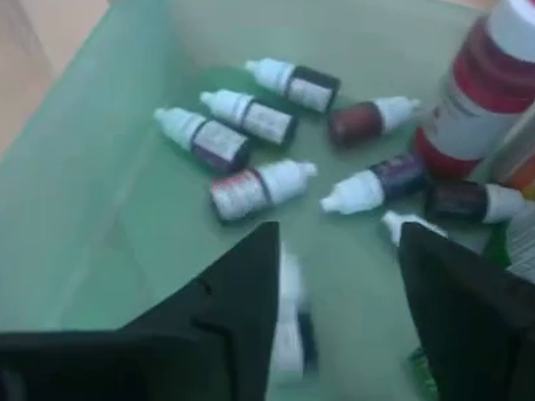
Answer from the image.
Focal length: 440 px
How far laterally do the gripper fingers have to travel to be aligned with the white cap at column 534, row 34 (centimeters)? From here, 6.2 cm to the right.
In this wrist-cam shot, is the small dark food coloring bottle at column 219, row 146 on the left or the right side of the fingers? Hmm, left.
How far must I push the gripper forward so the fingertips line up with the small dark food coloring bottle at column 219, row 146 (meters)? About 0.086 m.
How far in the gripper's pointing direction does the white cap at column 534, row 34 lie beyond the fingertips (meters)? Something like 0.044 m.
